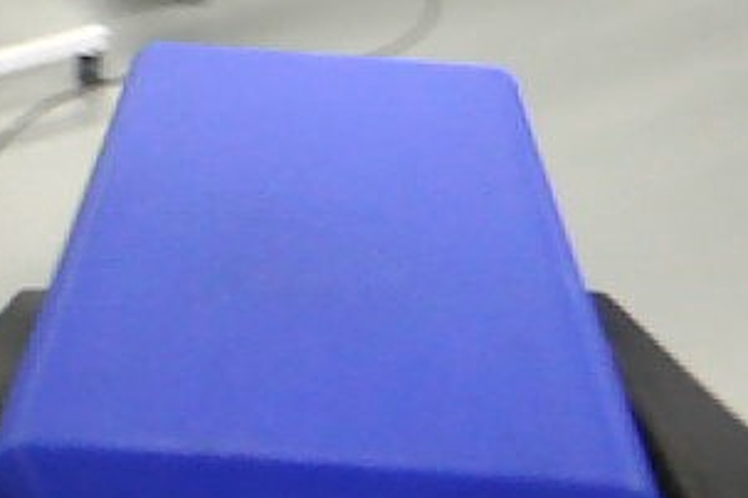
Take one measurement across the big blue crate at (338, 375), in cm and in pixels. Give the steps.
Physical size ≈ 4.7 cm
Edges: (18, 375), (615, 375)
Size in the image = 615 − 18 = 597 px
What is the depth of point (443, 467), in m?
0.09
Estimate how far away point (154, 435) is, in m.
0.09
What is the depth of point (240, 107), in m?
0.14
